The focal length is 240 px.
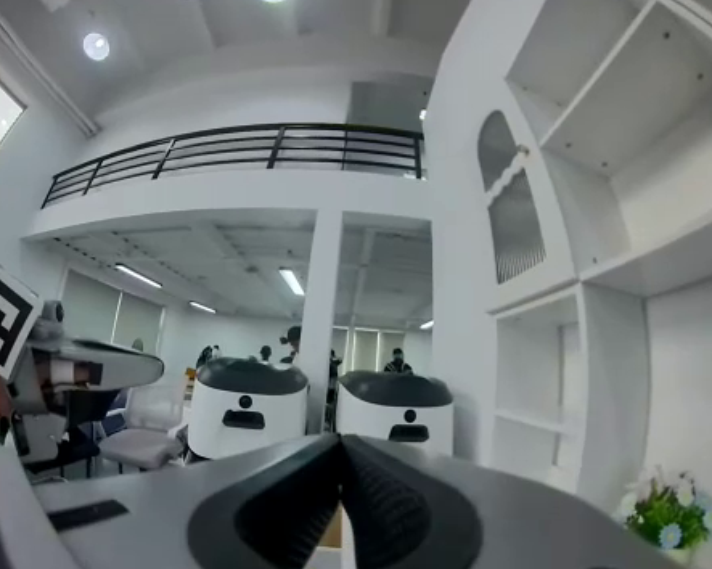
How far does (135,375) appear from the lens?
157 mm

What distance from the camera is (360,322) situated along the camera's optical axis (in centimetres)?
569.1

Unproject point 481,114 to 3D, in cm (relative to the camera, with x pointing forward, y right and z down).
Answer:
(68.9, 41.8, -57.7)

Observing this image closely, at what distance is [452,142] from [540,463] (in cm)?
194.5

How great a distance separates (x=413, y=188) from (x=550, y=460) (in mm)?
2215

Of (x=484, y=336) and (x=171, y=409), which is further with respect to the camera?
(x=171, y=409)

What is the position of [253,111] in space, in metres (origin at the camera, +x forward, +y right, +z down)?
(2.892, -1.394, -2.450)

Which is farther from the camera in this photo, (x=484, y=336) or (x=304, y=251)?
(x=304, y=251)

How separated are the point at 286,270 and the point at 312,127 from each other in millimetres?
1868

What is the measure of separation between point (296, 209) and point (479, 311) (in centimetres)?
166.8

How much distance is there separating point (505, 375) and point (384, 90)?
419.5 cm

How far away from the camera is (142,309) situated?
4889mm

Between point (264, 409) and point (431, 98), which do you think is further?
point (431, 98)

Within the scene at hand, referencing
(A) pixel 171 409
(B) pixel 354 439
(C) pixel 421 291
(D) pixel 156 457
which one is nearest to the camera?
(B) pixel 354 439

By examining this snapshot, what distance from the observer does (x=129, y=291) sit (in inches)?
178.06

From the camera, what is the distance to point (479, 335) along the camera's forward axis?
108.9cm

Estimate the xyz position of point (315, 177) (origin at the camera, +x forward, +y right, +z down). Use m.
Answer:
(2.163, -0.365, -0.999)

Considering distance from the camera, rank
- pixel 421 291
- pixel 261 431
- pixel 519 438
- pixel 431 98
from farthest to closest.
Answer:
pixel 421 291 > pixel 431 98 > pixel 261 431 > pixel 519 438

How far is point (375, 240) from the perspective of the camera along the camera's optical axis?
291.7 cm

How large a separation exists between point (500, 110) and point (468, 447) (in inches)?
53.13

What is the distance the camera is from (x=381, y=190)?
216.2cm

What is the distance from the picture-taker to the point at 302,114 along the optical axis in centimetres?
293.7

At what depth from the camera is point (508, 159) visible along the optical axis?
0.550 metres
